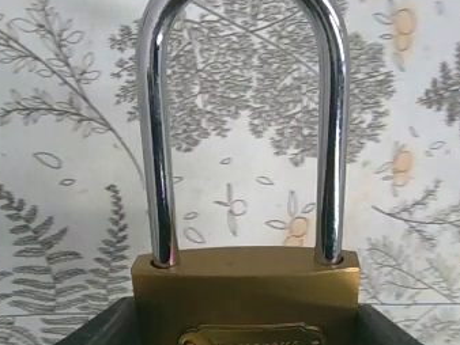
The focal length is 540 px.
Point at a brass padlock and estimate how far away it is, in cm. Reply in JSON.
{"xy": [245, 326], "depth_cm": 13.5}
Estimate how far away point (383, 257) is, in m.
0.259
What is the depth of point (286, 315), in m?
0.134
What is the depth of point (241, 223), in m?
0.212
